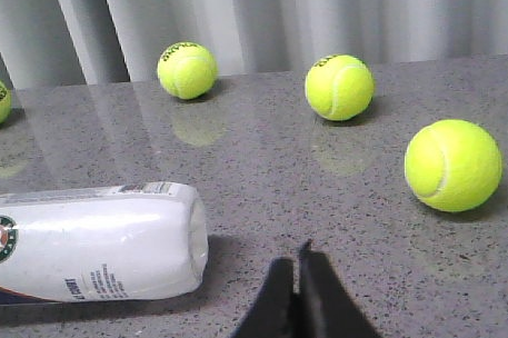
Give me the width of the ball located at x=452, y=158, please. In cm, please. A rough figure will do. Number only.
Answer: 6
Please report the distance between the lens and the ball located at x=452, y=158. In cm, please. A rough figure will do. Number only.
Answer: 37
